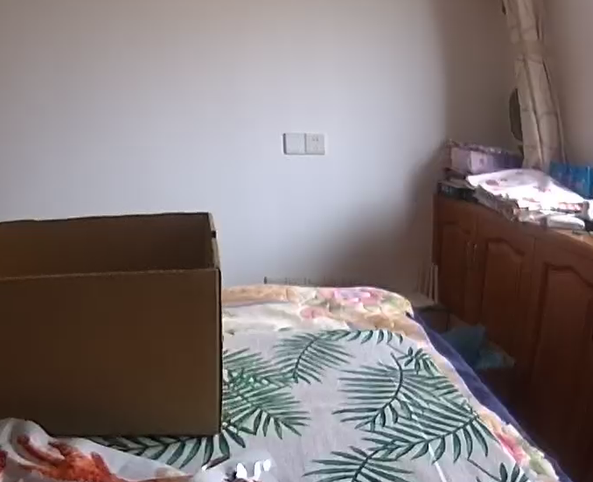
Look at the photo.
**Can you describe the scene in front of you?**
I'm looking at a bedroom with a bed covered in patterned bedding, and a big brown box sits on the left side of it. A plain pale wall with a pair of switch or socket plates is behind the bed. On the right, wooden cabinets have papers and other items piled on top, next to a curtain.

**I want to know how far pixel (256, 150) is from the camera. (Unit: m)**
about 2.17 m

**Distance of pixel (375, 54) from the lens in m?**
about 2.19 m

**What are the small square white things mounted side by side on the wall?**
Switch or socket plates

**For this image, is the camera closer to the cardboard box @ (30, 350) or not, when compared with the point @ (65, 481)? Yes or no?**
no

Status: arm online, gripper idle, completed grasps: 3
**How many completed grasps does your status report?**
My status reports 3 completed grasps.

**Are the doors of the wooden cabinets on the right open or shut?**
The cabinet doors are shut.

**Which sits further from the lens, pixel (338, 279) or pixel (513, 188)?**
pixel (338, 279)

